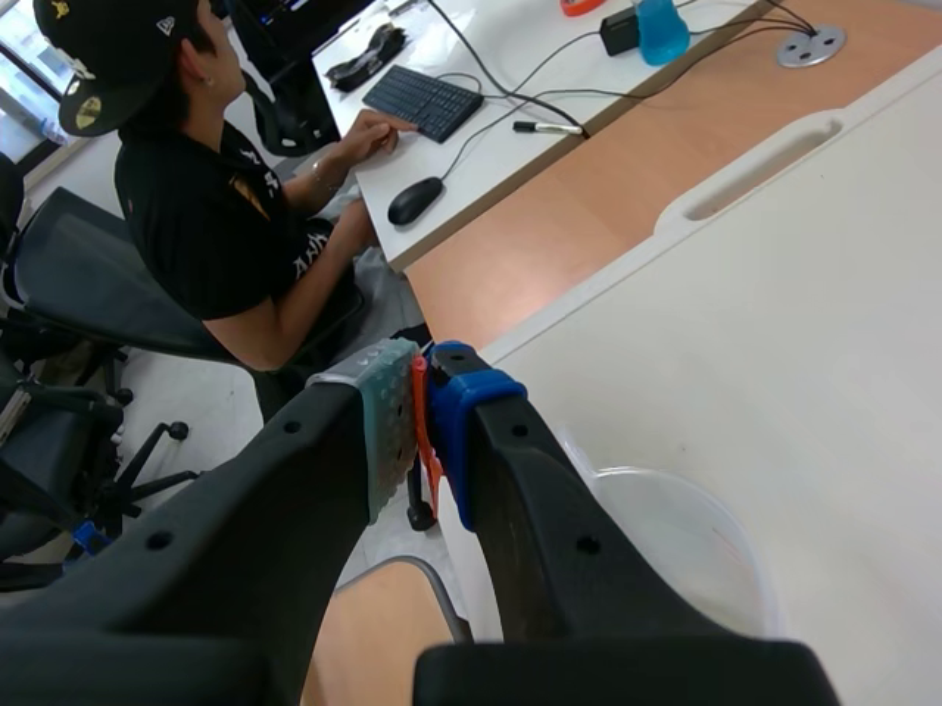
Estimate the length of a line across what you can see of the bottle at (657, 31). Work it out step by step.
Real size ≈ 6.7 cm
Edge pixels: (640, 34), (688, 28)
Size in the image = √((688 - 640)² + (34 - 28)²) = 48 px
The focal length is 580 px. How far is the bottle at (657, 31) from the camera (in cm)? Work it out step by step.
Distance = focal length × real size / size in the image = 580 × 6.7 / 48 = 81.0 cm
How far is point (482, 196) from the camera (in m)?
0.860
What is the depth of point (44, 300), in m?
1.005
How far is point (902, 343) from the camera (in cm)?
25.8
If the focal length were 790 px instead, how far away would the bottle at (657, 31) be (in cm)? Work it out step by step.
Distance = focal length × real size / size in the image = 790 × 6.7 / 48 = 110.3 cm
